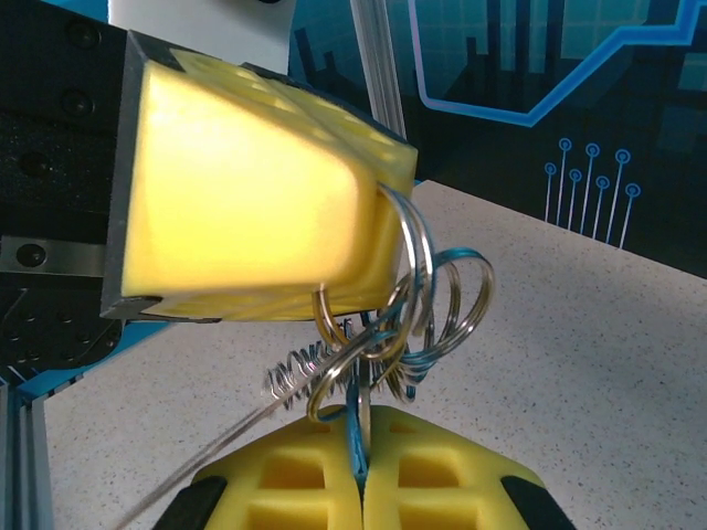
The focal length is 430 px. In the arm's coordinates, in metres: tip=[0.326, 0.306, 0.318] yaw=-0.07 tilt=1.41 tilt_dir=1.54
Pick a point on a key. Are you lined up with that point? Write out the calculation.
Key: pixel (360, 410)
Where the gripper would land if it went straight down: (361, 429)
Error right in the image ≈ 0.004 m
Error up in the image ≈ -0.012 m, ignoring height (the point only appears above the landing spot because of the viewpoint)
Image right, in the arm's axes = (cos(yaw), sin(yaw)) = (cos(-0.07), sin(-0.07)) = (0.998, -0.070)
Image up, in the arm's axes = (-sin(yaw), cos(yaw)) = (0.070, 0.998)
Move = error right × image right + error up × image up = 0.004 × (0.998, -0.070) + (-0.012) × (0.070, 0.998) = (0.003, -0.012) m
Target = tip + move = (0.326, 0.306) + (0.003, -0.012) = (0.329, 0.294) m
Length of the move = √(0.003² + (-0.012)²) = 0.012 m
Lined up (within 0.02 m)? 0.012 < 0.02, so yes
